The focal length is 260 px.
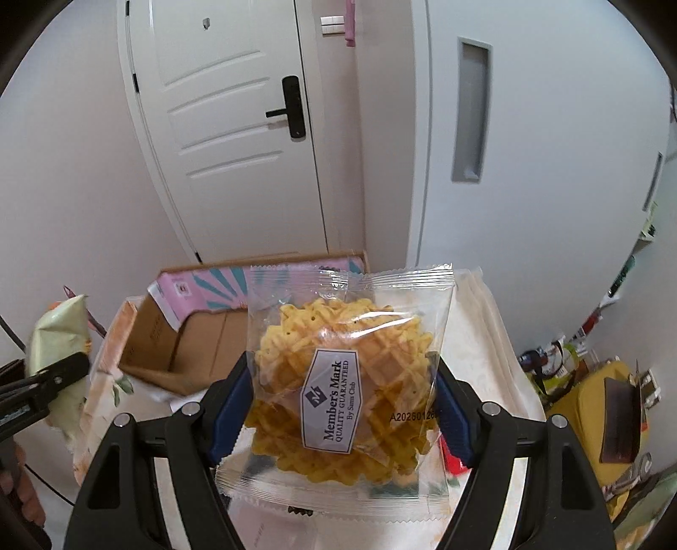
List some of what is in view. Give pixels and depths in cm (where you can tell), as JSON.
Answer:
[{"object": "white door", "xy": [237, 126], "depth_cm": 86.5}, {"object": "yellow bag", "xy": [600, 406]}]

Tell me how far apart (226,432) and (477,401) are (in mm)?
84

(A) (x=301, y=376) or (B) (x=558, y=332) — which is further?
(B) (x=558, y=332)

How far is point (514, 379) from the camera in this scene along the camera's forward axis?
0.796ft

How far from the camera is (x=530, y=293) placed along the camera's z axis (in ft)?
1.592

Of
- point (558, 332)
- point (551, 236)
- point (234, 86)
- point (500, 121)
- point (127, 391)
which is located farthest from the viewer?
point (234, 86)

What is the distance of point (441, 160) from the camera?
28.1cm

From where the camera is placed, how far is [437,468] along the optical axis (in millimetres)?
220

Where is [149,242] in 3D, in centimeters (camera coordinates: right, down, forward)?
(-90.1, -22.4, 98.5)

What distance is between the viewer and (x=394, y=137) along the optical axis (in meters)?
0.360

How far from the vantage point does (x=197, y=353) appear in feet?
1.128

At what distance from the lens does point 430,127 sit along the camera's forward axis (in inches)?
9.89

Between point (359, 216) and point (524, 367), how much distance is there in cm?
97.8

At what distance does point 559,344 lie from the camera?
69.0 centimetres

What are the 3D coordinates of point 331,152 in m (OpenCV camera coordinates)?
(-0.029, -0.574, 0.982)

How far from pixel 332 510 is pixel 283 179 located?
1.149 meters

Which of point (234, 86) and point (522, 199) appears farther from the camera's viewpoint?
point (234, 86)
